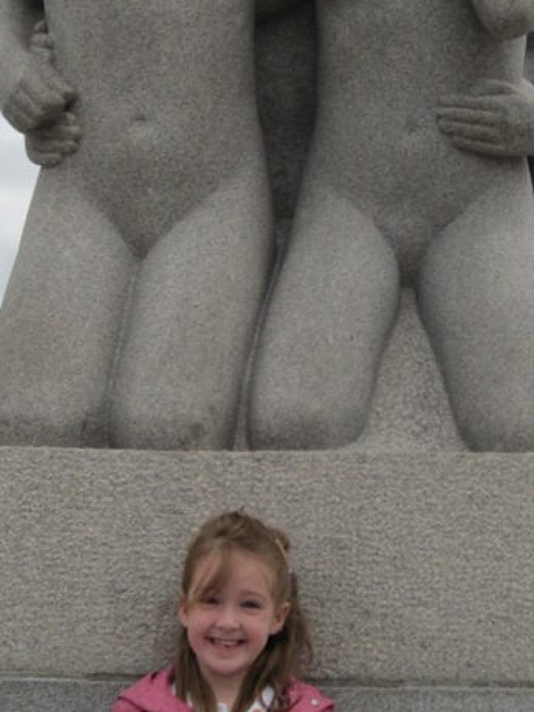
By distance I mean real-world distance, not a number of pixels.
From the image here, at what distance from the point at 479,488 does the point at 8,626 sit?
101 cm

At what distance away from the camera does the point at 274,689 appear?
8.64 ft

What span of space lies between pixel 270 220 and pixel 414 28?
577 millimetres

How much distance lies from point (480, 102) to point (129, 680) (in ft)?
4.98

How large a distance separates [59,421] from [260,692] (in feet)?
2.74

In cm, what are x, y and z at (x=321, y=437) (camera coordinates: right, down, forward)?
(12, 17, 313)

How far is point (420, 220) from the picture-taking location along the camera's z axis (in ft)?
11.1

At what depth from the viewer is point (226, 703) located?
8.60 feet

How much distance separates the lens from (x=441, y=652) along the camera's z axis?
299 cm

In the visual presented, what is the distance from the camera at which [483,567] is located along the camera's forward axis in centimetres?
301

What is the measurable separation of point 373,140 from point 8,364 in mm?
1000

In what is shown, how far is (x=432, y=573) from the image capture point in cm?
300

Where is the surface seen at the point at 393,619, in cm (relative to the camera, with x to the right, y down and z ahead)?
(26, 54, 299)

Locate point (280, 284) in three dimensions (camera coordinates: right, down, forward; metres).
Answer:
(0.03, -0.17, 3.37)

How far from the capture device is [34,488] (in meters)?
3.02

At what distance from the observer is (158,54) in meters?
3.34

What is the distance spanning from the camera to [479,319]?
3.25 metres

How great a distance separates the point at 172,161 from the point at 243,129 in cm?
21
